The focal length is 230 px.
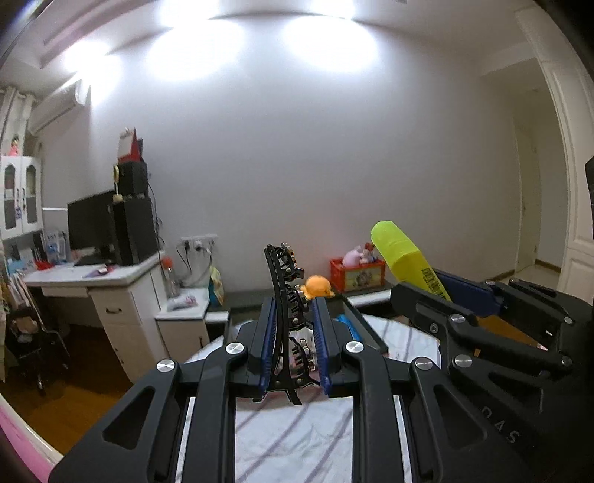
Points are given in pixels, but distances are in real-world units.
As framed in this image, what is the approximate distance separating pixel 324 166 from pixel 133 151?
1207 mm

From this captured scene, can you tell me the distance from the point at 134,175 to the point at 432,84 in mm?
2426

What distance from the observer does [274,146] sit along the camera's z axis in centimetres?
135.7

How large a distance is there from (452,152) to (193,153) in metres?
2.090

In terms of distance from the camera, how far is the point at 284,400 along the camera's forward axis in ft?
0.993

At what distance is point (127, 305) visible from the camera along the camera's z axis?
34.72 inches

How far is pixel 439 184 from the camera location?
1.580 m

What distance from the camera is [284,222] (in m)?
1.465

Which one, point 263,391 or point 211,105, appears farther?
point 211,105

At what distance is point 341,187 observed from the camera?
1473 mm

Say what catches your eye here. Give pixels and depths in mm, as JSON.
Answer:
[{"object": "black-rimmed tray", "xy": [366, 327], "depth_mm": 416}, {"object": "striped bedsheet", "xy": [293, 438], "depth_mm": 226}, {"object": "black hair clip", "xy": [288, 297], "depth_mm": 127}]

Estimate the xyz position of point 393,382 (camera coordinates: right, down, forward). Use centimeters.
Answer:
(3.6, 4.9, 6.5)

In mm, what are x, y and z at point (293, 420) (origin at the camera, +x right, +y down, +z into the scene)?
(3, 255, 261)

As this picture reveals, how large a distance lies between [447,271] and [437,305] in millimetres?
2172

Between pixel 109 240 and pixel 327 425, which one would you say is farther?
pixel 109 240

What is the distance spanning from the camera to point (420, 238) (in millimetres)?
1644

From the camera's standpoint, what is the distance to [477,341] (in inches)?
2.49

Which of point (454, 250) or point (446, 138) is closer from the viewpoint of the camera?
point (446, 138)
